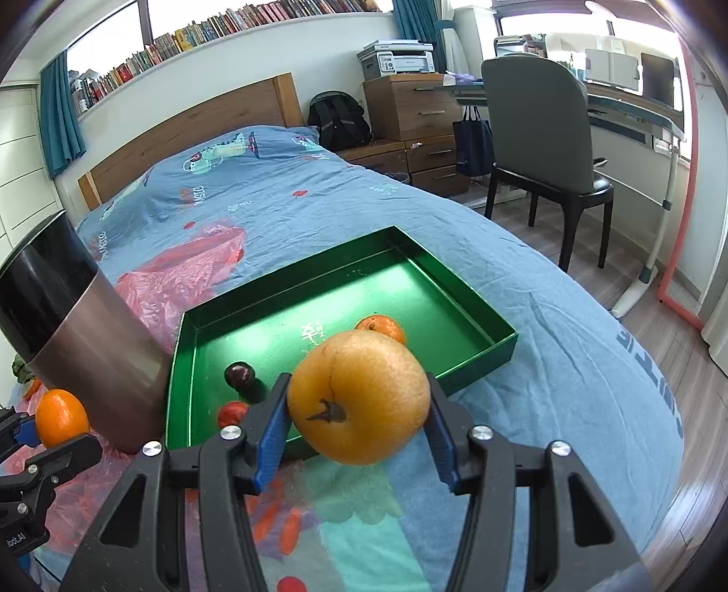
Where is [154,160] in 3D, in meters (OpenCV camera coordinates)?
(-1.220, -0.879, 1.202)

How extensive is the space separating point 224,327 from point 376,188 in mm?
450

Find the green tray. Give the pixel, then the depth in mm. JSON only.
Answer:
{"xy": [460, 292], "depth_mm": 251}

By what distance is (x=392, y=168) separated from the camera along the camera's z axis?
1471mm

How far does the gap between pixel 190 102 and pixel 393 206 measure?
161.9cm

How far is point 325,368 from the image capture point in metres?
0.090

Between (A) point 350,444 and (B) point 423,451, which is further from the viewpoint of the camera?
(B) point 423,451

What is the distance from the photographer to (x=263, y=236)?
1.613ft

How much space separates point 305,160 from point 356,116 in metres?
0.673

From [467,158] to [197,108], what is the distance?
1.591 metres

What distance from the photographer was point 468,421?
0.081 m

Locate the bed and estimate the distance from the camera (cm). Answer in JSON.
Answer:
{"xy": [319, 201], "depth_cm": 58.6}

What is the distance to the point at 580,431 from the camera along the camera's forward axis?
134 millimetres

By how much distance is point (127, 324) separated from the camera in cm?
20.2

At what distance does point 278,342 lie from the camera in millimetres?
279

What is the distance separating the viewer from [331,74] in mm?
1325

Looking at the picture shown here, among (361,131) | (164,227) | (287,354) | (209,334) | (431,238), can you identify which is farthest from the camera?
(361,131)

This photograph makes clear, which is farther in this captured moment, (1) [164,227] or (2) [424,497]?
(1) [164,227]

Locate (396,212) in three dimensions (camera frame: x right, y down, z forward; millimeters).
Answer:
(70, -156, 449)

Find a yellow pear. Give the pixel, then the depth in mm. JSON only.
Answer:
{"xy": [360, 396], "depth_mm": 83}
